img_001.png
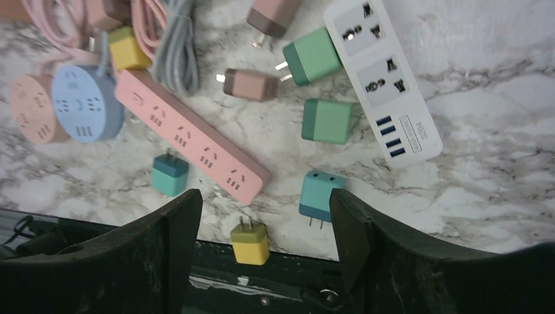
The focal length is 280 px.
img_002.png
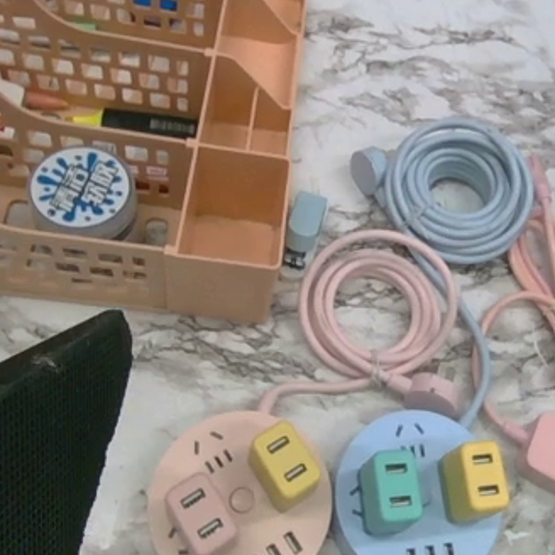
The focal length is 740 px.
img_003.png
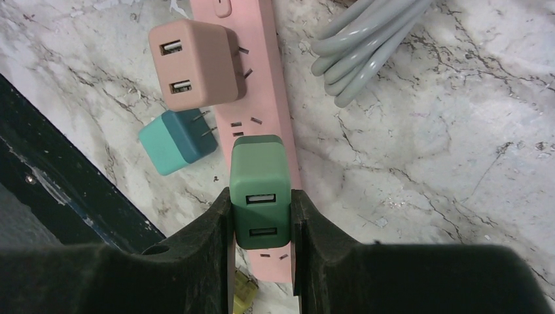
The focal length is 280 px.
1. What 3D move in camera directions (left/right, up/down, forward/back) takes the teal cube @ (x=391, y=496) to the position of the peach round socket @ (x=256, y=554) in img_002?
77 millimetres left, 38 millimetres down and 12 millimetres forward.
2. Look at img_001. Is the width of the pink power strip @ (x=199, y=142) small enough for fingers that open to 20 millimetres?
No.
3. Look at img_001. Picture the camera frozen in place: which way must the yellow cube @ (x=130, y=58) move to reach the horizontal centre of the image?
Right.
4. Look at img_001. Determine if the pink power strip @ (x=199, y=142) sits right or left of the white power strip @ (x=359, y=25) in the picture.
Left.
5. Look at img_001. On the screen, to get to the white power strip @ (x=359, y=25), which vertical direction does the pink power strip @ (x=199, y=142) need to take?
Up.
